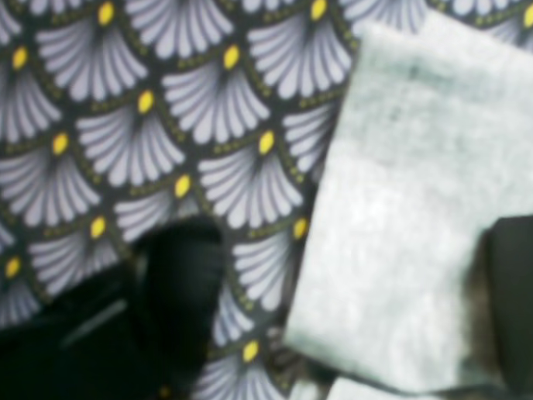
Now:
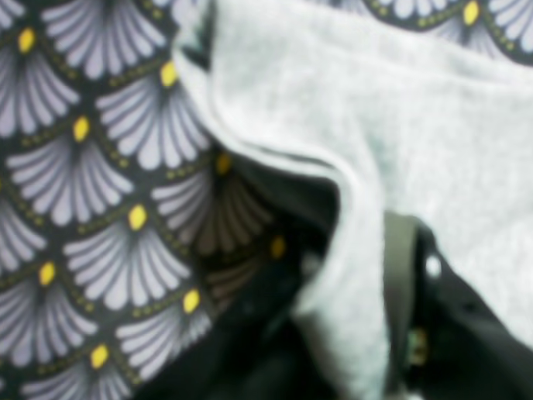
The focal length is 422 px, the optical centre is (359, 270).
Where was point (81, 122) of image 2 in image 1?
[232, 50]
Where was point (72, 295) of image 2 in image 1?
[203, 209]
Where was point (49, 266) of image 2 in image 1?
[184, 179]
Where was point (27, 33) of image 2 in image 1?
out of view
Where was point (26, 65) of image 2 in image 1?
out of view
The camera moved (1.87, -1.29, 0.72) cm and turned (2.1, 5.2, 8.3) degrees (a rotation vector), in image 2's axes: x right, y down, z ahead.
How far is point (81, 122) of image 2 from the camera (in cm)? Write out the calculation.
In image 1: (232, 50)
Lens distortion: small
With the camera's turn undone = (232, 50) rotated by (-2.1, -5.2, -8.3) degrees = (161, 86)
Disparity in x = 161 - 81 = 80 px
Pixels from centre = 161 - 359 = -198 px
Depth = (focal length · move right - pixels from centre · move ahead) / disparity = (422 · 1.87 - (-198) · 0.72) / 80 = (789.14 - (-142.56)) / 80 = 931.7 / 80 = 11.6 cm
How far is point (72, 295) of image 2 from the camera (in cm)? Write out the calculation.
In image 1: (203, 209)
Lens distortion: small
With the camera's turn undone = (203, 209) rotated by (-2.1, -5.2, -8.3) degrees = (152, 249)
Disparity in x = 152 - 72 = 80 px
Pixels from centre = 152 - 359 = -207 px
Depth = (focal length · move right - pixels from centre · move ahead) / disparity = (422 · 1.87 - (-207) · 0.72) / 80 = (789.14 - (-149.04)) / 80 = 938.18 / 80 = 11.7 cm
